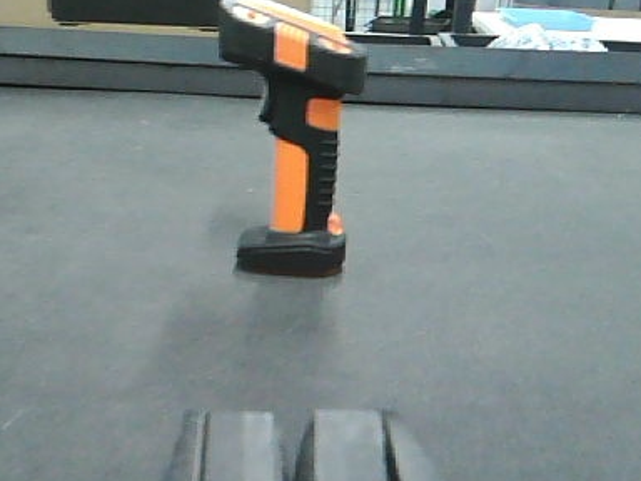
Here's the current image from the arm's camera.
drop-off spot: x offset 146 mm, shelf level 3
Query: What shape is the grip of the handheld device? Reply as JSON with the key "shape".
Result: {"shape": "pistol grip"}
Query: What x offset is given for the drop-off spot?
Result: 146 mm
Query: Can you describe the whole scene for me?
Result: An orange and black handheld device with a pistol-style grip stands upright on a dark grey surface. Two gripper fingertips show at the bottom edge of the view. Behind a dark raised edge at the back, there is some background clutter, including something light blue and something white.
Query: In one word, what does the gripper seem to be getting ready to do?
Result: Grasping
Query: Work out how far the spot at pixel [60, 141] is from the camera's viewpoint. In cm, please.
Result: 87.1 centimeters
